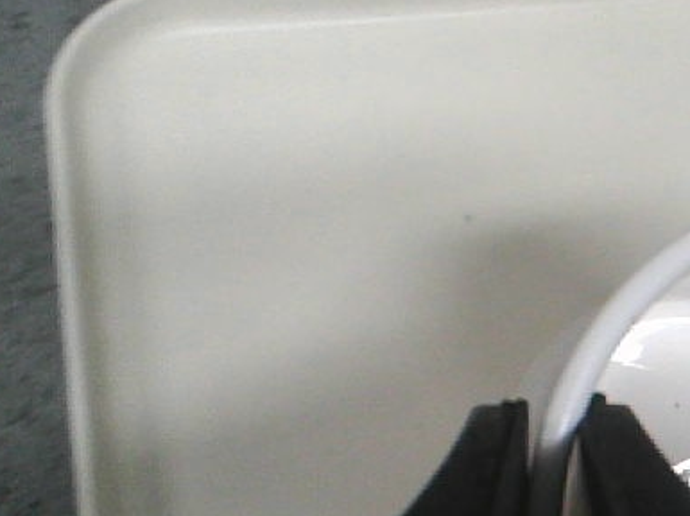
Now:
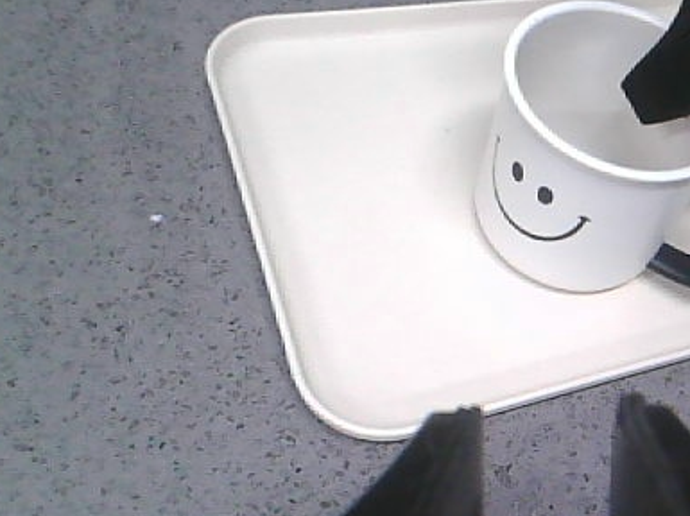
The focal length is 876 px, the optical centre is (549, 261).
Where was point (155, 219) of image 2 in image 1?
out of view
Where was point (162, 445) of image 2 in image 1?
out of view
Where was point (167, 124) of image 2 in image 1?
out of view
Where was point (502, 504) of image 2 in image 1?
out of view
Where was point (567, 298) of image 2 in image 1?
out of view
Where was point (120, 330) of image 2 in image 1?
out of view
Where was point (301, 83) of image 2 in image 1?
[232, 112]
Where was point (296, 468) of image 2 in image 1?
out of view
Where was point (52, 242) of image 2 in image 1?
out of view
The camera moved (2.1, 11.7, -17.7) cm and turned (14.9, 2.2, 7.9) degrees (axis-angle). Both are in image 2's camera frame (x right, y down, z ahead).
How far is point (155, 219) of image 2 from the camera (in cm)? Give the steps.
Same point in image 1: out of view, so can't triangulate
Depth ≈ 35.3 cm
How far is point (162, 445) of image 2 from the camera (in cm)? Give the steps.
Same point in image 1: out of view, so can't triangulate
Depth ≈ 30.4 cm
